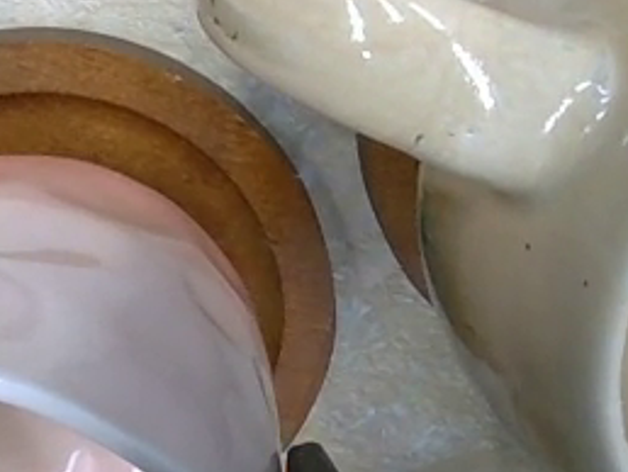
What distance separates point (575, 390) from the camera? Somewhere near 0.106 m.
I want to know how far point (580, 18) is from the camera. Looks like 0.110 m.
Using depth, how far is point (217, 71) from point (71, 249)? Looks like 0.068 m.
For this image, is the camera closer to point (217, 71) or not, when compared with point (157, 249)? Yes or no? no
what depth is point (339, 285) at Close to 0.201 m.
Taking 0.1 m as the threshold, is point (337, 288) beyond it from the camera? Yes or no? yes
